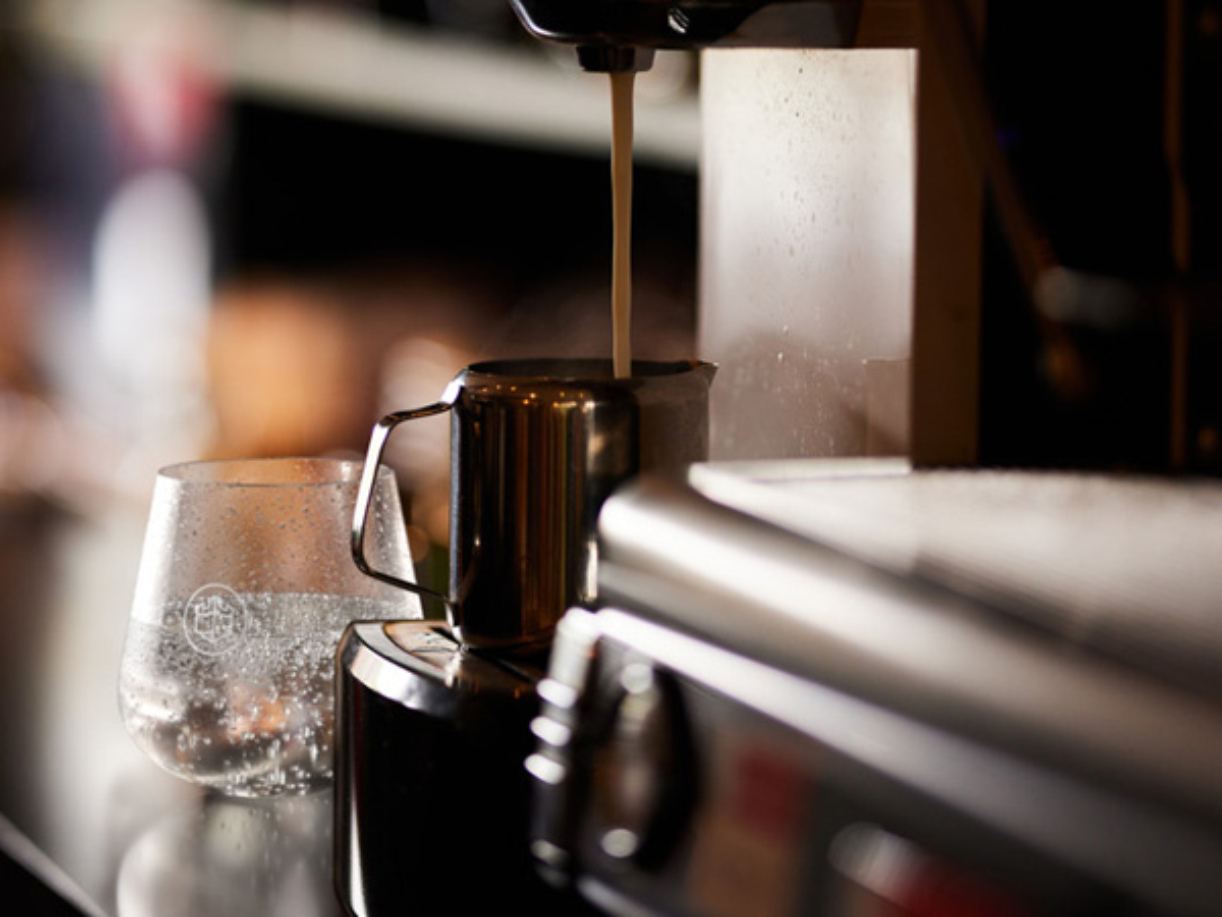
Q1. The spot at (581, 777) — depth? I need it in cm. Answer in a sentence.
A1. The spot at (581, 777) lies at roughly 65.8 centimeters from the camera.

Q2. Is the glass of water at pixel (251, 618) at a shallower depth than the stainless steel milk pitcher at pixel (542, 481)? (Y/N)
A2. N

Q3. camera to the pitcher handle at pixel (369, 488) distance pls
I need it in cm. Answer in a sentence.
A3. Seen from the camera, the pitcher handle at pixel (369, 488) lies at a depth of 82.2 centimeters.

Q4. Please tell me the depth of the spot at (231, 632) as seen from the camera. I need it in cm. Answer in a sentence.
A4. The range from the camera to the spot at (231, 632) is 90.2 centimeters.

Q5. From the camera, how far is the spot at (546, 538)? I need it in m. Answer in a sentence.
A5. From where the picture was taken, the spot at (546, 538) is about 0.782 meters away.

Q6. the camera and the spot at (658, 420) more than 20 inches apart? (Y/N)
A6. Y

